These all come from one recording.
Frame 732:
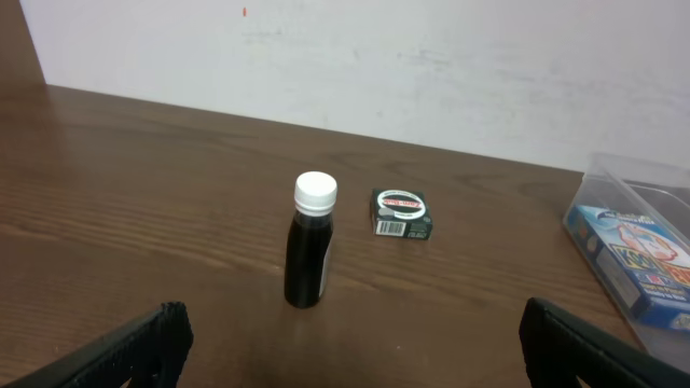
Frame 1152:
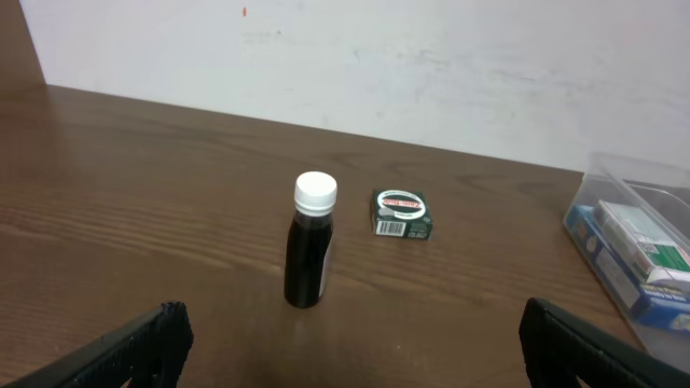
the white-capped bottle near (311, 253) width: 32 mm.
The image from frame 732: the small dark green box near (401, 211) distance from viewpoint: 386 mm.
